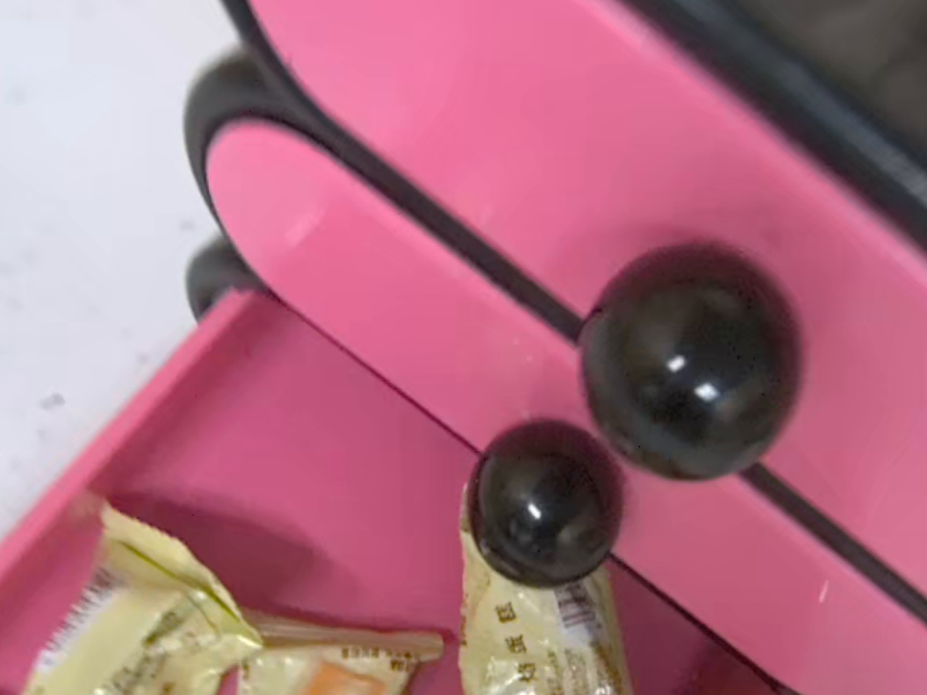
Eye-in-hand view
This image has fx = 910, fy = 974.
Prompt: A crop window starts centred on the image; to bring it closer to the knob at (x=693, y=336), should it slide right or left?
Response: right

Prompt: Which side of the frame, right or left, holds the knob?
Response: right

